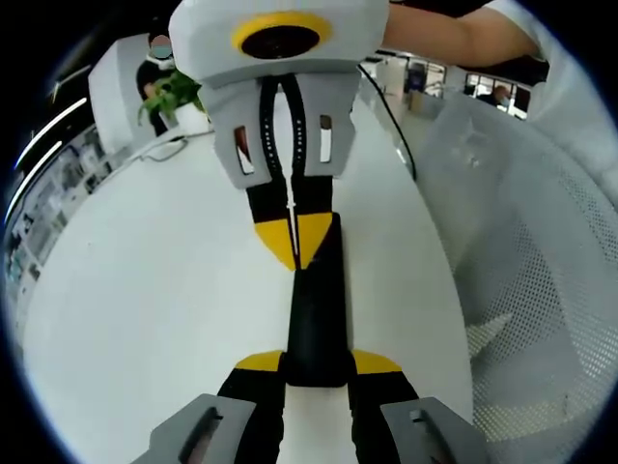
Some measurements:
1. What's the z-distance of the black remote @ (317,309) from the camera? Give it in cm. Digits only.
13.7
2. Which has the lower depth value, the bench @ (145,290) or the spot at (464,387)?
spot at (464,387)
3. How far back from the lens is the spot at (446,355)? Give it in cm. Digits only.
11.4
